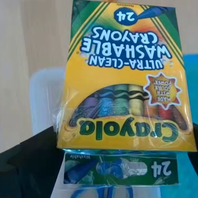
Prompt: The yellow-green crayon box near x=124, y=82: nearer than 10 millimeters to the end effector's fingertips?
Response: no

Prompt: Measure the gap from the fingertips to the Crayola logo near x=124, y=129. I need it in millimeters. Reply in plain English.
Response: The Crayola logo near x=124, y=129 sits 19 millimeters from the gripper's fingertips.

